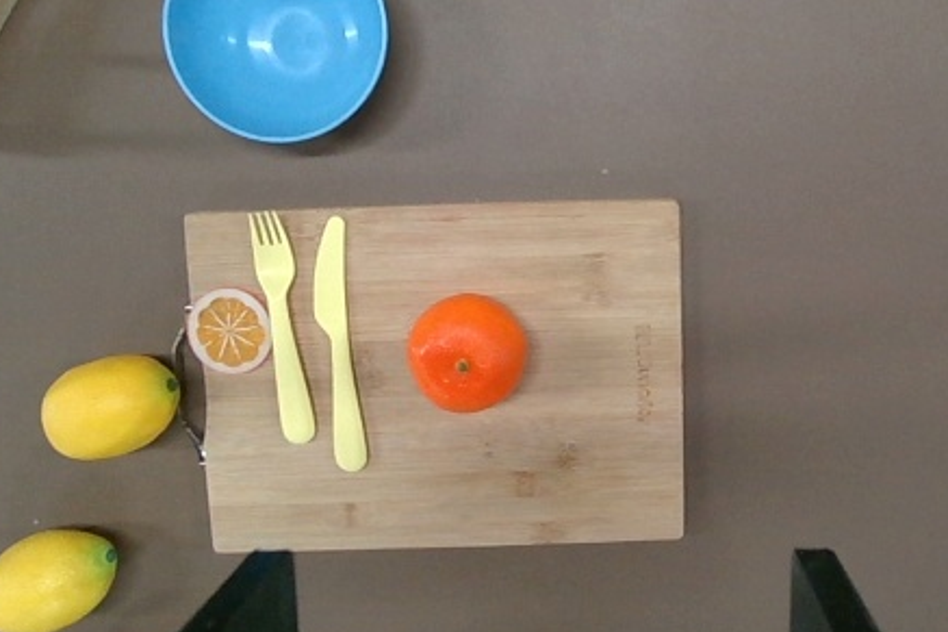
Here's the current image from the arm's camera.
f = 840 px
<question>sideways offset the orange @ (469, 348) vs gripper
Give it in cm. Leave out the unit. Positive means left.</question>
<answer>7.0</answer>
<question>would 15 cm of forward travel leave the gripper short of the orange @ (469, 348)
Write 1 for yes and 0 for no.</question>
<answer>1</answer>
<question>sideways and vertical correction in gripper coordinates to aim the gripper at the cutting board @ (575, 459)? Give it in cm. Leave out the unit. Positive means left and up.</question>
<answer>[0.6, -11.7]</answer>
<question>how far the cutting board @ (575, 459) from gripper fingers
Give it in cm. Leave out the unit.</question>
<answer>42.3</answer>
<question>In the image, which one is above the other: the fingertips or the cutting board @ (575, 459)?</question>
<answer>the cutting board @ (575, 459)</answer>
